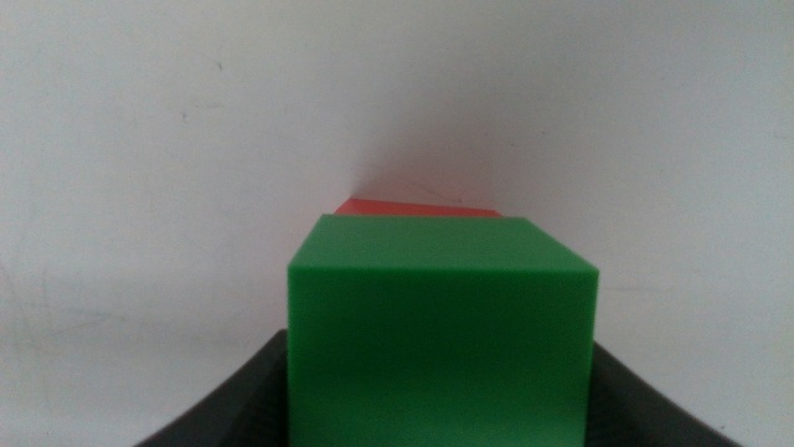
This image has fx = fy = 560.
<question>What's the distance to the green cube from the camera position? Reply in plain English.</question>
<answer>The camera depth at the green cube is 3.7 inches.</answer>
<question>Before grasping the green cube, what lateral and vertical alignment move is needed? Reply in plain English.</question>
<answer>Aiming the tool tip at the green cube without moving forward requires 0.1 inches to the right and 0.8 inches up.</answer>
